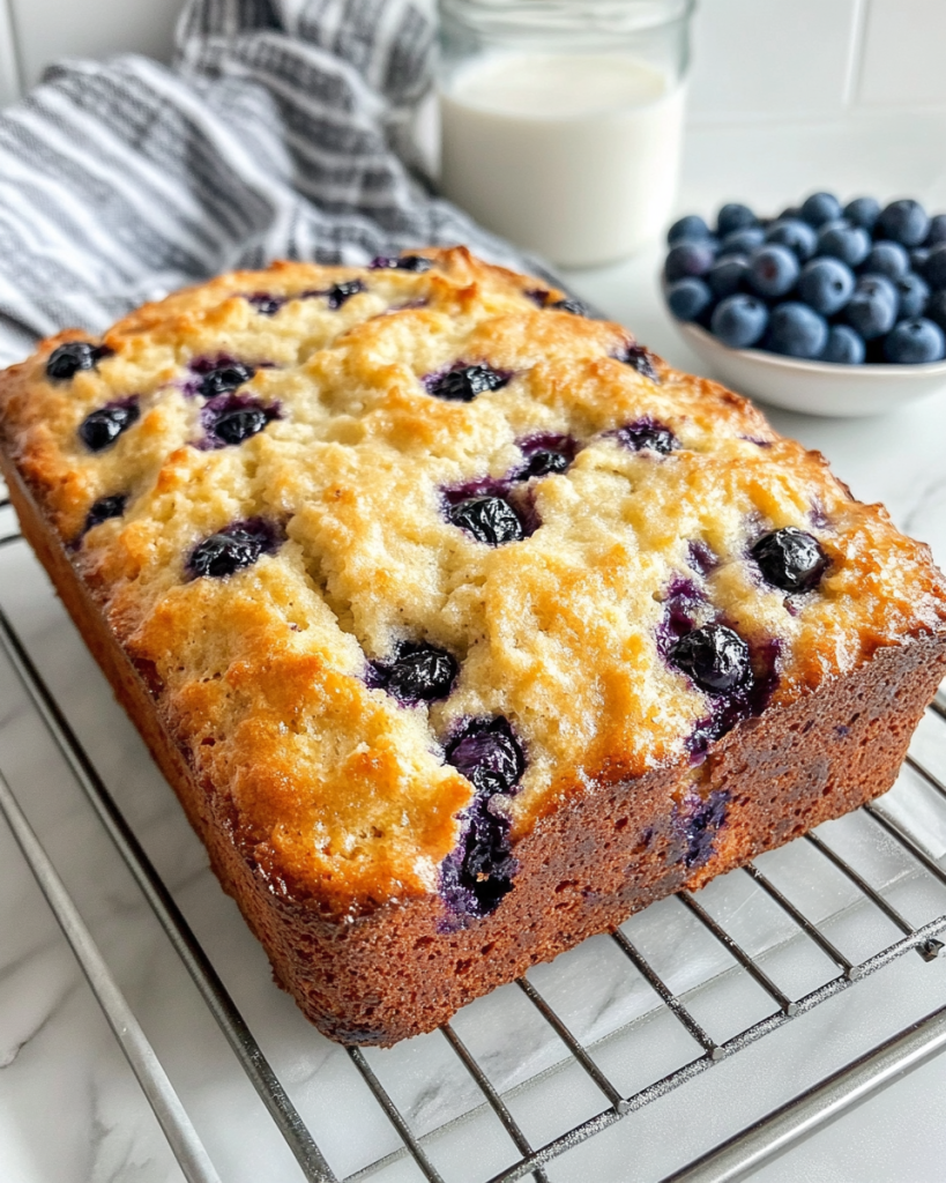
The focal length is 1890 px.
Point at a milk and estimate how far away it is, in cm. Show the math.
Pixel: (563, 150)
Endpoints: (442, 127), (677, 175)
Apparent size = √((677 - 442)² + (175 - 127)²) = 240 px
Actual size ≈ 7.6 cm
Depth = focal length · actual size / apparent size = 1890 · 7.6 / 240 = 59.9 cm
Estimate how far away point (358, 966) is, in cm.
33.9
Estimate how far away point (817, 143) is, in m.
0.69
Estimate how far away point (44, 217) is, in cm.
56.8
